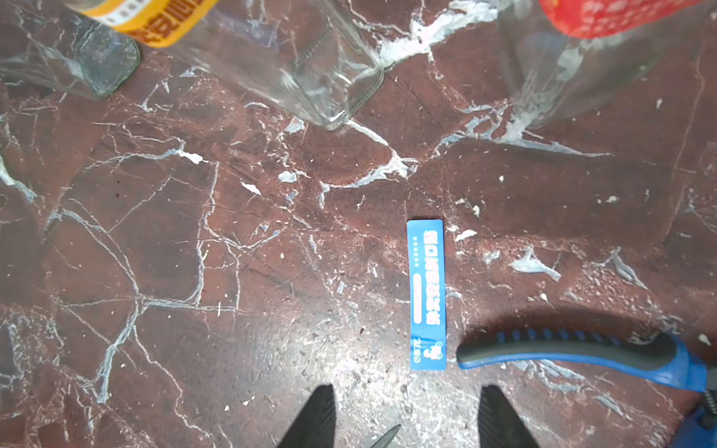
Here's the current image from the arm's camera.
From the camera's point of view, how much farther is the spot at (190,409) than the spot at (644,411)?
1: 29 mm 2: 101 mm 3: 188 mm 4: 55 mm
2
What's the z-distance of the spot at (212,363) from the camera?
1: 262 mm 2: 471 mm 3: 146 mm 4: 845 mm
1
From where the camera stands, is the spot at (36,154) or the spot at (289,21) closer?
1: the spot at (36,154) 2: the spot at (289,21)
2
